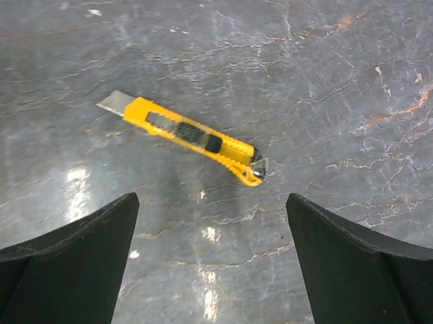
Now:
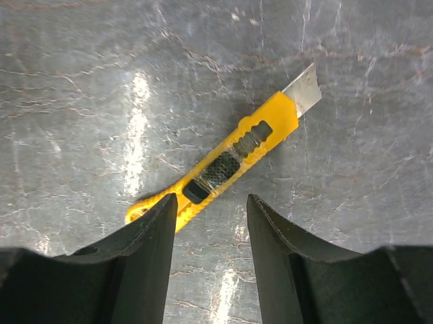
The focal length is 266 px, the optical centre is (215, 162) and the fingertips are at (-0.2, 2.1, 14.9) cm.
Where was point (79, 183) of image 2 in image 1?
[67, 164]
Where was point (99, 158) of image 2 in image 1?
[84, 138]
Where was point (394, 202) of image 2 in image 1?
[303, 132]
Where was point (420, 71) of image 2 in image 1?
[286, 50]
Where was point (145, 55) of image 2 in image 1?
[117, 58]
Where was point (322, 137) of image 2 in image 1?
[244, 96]
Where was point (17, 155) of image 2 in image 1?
[8, 149]
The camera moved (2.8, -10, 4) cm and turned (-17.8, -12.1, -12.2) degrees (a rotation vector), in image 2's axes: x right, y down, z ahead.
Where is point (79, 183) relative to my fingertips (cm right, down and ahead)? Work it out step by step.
Same point in image 1: (67, 164)
Lens distortion: small
Corrected for the turn = (67, 164) rotated by (17.8, 12.1, 12.2) degrees = (139, 57)
Shift in y = 57 - 183 = -126 px
Pixels from centre = 57 - 162 = -105 px
Depth = (focal length · move down - pixels from centre · move ahead) / shift = (266 · (-10) - (-105) · 4) / (-126) = (-2660 - (-420)) / (-126) = -2240 / (-126) = 17.8 cm
Right of the camera = (x - centre x) · depth / focal length = (79 - 215) · 17.8 / 266 = -9.1 cm
Down from the camera = (y - centre y) · depth / focal length = (183 - 162) · 17.8 / 266 = 1.4 cm
Offset = (right, down, depth) - fingertips = (-9.1, 1.4, 17.8) - (-0.2, 2.1, 14.9) = (-8.9, -0.7, 2.9) cm
Between the fingers? no
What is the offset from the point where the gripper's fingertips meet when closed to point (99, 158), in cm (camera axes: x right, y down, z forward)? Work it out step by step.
Same point in image 1: (84, 138)
Lens distortion: small
Corrected for the turn = (84, 138) rotated by (17.8, 12.1, 12.2) degrees = (156, 32)
Shift in y = 32 - 158 = -126 px
Pixels from centre = 32 - 162 = -130 px
Depth = (focal length · move down - pixels from centre · move ahead) / shift = (266 · (-10) - (-130) · 4) / (-126) = (-2660 - (-520)) / (-126) = -2140 / (-126) = 17.0 cm
Right of the camera = (x - centre x) · depth / focal length = (99 - 215) · 17.0 / 266 = -7.4 cm
Down from the camera = (y - centre y) · depth / focal length = (158 - 162) · 17.0 / 266 = -0.3 cm
Offset = (right, down, depth) - fingertips = (-7.4, -0.3, 17.0) - (-0.2, 2.1, 14.9) = (-7.2, -2.4, 2.1) cm
Between the fingers? no
